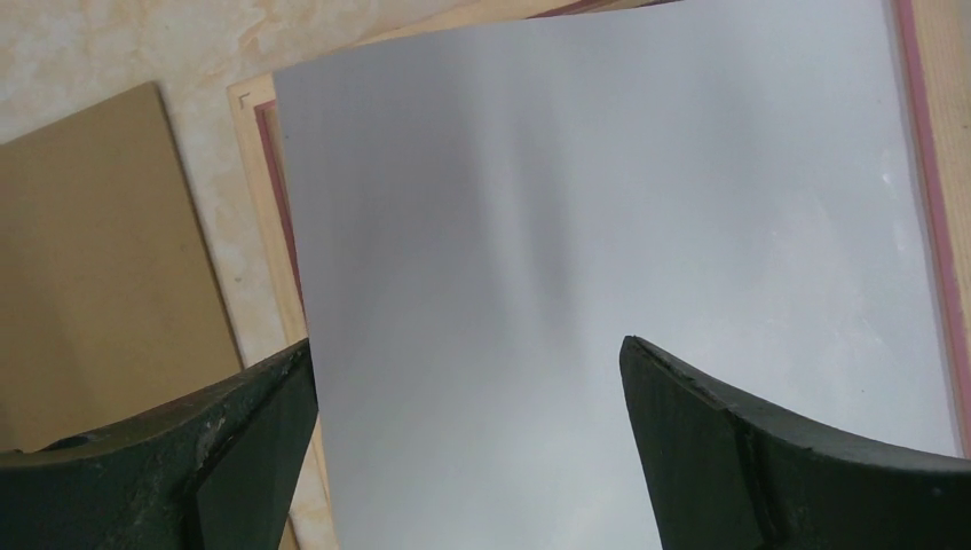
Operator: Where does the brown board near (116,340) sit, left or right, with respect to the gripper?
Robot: From what I can see, left.
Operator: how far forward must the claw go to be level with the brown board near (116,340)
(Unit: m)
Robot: About 0.099m, forward only.
